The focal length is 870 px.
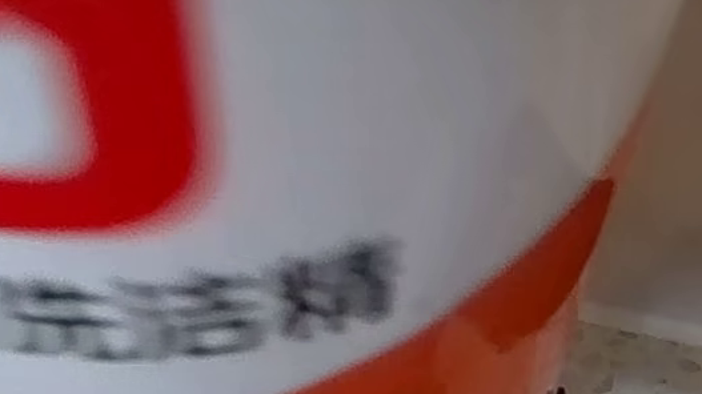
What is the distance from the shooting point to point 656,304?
0.156 metres

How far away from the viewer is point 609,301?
0.158 meters

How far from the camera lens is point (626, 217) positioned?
0.148 m

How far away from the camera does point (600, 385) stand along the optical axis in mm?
159

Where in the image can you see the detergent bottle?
(215, 187)

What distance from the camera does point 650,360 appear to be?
0.519 ft
